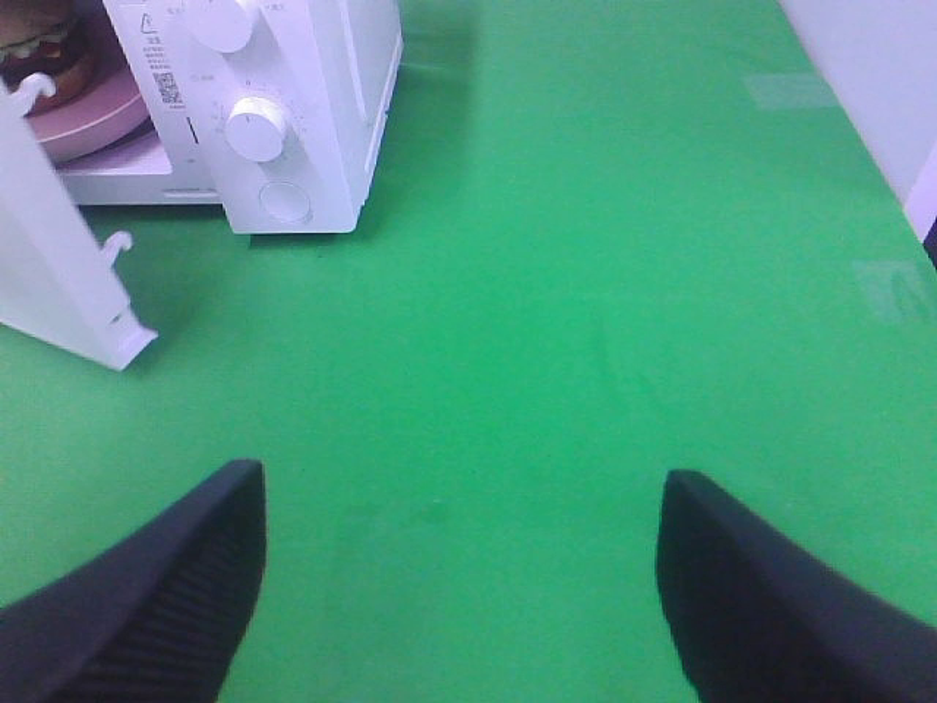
Q: From the camera's view, which side of the white dial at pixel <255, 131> should you push, right or left, to slide it away from the burger?
A: Left
Q: If the burger and the round button at pixel <284, 201> swapped places, on which side of the burger would the round button at pixel <284, 201> then be in the image, right or left?
A: Left
Q: Which way does the white dial travel if it's shoved outward, away from the photo's middle, right or left?
A: Left
